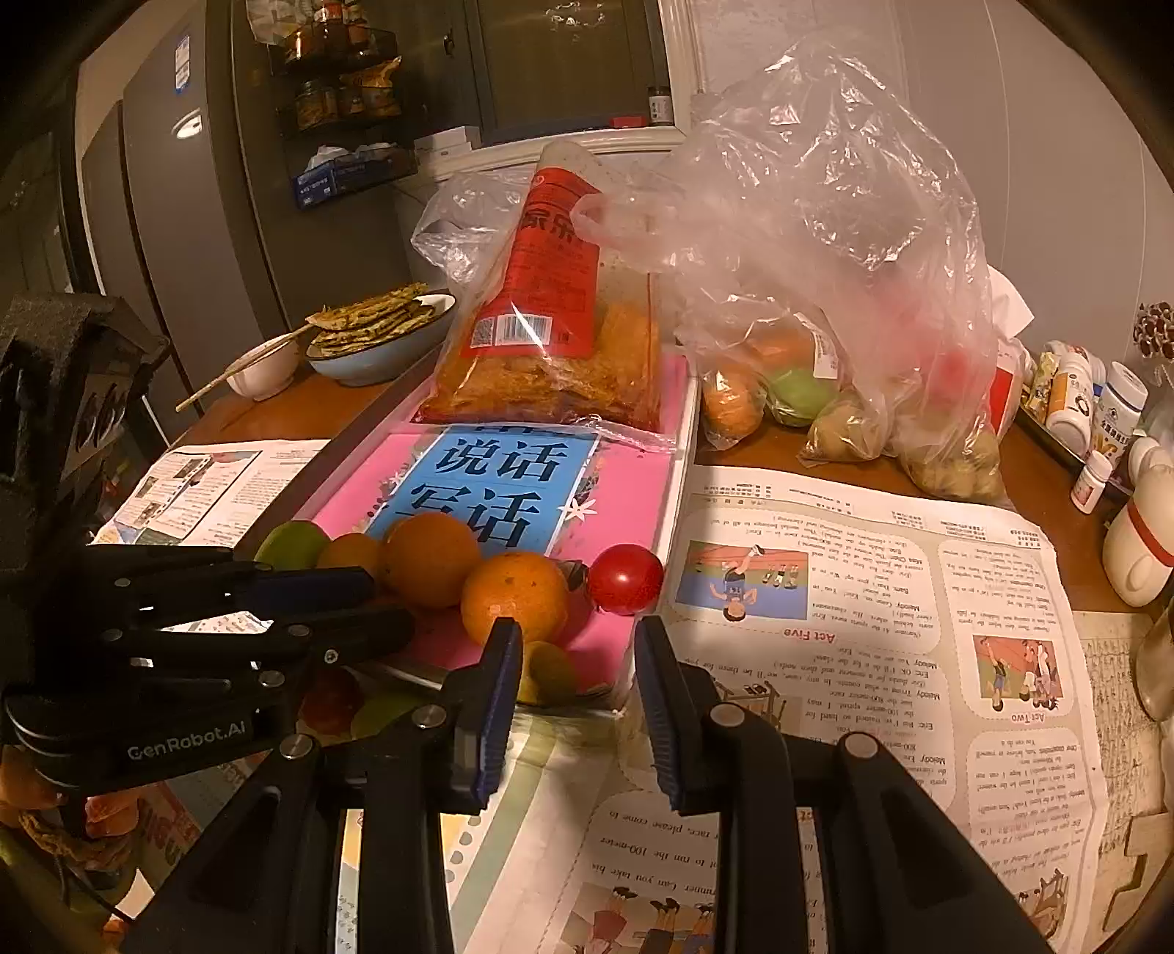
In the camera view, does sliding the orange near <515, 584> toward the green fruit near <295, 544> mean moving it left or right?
left
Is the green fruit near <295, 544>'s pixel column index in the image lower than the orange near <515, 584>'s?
yes
